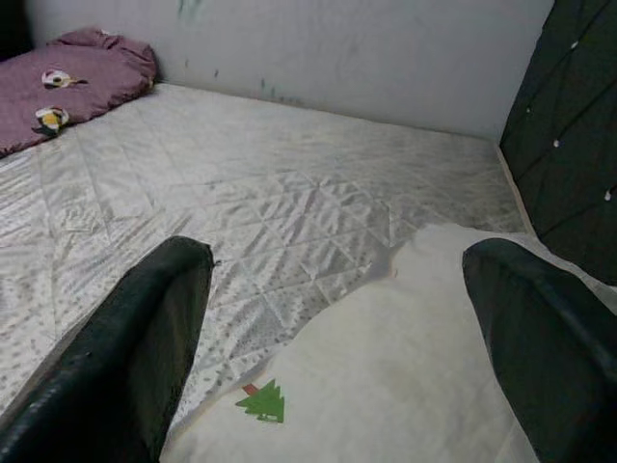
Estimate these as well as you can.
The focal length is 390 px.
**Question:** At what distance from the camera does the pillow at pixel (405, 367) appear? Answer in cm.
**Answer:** 35.4cm.

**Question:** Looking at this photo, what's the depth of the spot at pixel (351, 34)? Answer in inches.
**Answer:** 47.7in.

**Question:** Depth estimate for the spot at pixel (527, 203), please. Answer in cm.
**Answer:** 90.2cm.

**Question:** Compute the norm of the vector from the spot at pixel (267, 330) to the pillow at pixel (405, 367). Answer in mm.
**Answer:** 261mm.

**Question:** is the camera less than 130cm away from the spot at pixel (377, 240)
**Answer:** Yep.

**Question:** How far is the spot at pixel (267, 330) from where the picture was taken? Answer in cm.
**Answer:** 57.1cm.

